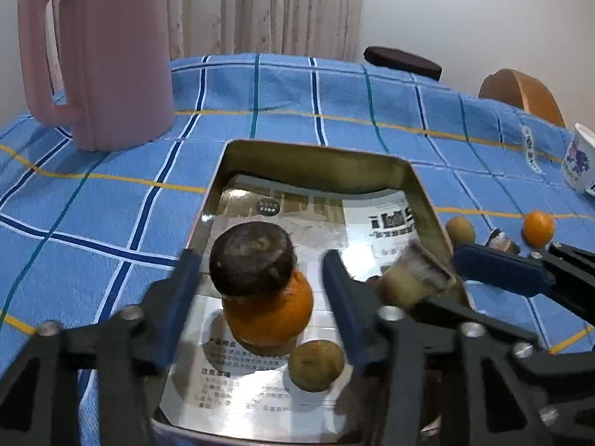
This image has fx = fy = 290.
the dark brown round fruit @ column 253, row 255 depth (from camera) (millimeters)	109
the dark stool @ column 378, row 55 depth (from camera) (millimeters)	1814
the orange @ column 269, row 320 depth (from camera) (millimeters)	120
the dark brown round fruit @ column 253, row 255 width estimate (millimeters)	34
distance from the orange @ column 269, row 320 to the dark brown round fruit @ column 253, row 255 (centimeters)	3.6
